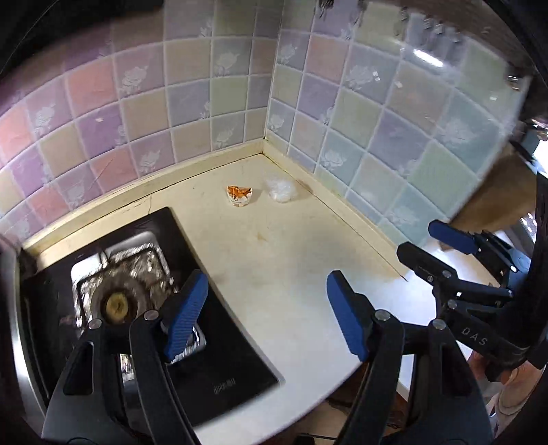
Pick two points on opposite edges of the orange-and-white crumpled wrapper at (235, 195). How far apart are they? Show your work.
Physical size ~ 5.5 cm
Opposite edges: (227, 194), (250, 198)
Size in the image = sqrt((250 - 227)**2 + (198 - 194)**2) = 23 px
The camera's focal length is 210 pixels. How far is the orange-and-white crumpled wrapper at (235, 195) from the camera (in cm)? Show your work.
Depth = focal length * physical size / size in the image = 210 * 5.5 / 23 = 50.2 cm
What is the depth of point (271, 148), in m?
0.61
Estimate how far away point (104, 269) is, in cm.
31.8
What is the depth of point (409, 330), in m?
0.07
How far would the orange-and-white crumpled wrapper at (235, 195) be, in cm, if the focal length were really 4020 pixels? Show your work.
Depth = focal length * physical size / size in the image = 4020 * 5.5 / 23 = 961.3 cm
